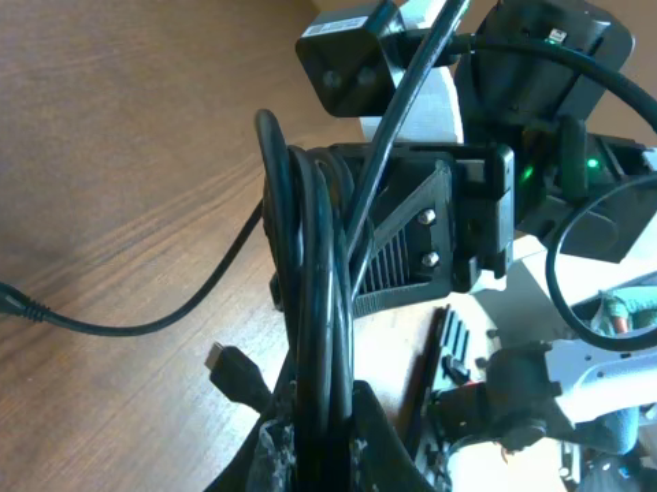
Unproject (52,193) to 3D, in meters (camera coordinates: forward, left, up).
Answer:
(0.331, 0.205, 0.039)

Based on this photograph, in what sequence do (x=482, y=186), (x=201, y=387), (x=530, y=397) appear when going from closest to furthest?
(x=482, y=186) < (x=201, y=387) < (x=530, y=397)

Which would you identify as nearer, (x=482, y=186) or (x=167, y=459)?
(x=482, y=186)

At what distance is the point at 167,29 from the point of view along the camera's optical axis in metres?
0.509

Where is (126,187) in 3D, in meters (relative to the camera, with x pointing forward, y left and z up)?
(0.378, 0.171, 0.049)

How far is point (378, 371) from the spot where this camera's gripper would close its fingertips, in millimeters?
435

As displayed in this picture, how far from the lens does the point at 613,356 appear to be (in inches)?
15.22

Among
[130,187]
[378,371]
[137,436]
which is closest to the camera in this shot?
[137,436]

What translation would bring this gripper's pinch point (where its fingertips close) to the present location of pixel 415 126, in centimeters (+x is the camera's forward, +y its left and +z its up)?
(10.3, -3.9, 8.7)

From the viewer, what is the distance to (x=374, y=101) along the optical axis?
0.194 metres

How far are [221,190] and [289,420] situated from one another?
0.406 meters

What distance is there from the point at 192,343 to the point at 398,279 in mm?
228

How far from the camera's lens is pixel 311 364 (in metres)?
0.080

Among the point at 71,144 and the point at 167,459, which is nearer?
the point at 167,459

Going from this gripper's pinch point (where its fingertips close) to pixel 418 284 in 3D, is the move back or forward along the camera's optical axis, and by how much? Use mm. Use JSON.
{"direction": "forward", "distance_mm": 97}

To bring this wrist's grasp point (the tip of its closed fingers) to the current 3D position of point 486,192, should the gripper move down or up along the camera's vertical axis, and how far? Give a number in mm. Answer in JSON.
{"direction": "up", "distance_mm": 58}

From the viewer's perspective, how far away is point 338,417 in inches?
3.16

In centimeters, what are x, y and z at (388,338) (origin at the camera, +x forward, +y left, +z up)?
(55.4, -7.4, -11.5)

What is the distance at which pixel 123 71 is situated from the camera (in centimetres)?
43.3

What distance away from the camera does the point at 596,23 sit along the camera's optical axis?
0.674 feet

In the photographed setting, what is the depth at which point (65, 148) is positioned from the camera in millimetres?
354

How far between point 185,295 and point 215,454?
127 millimetres

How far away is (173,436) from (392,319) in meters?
0.327

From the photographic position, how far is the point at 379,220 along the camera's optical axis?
0.173 m

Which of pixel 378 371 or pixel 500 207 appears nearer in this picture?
pixel 500 207

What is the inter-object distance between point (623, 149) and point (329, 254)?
0.847ft

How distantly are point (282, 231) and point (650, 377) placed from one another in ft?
1.338
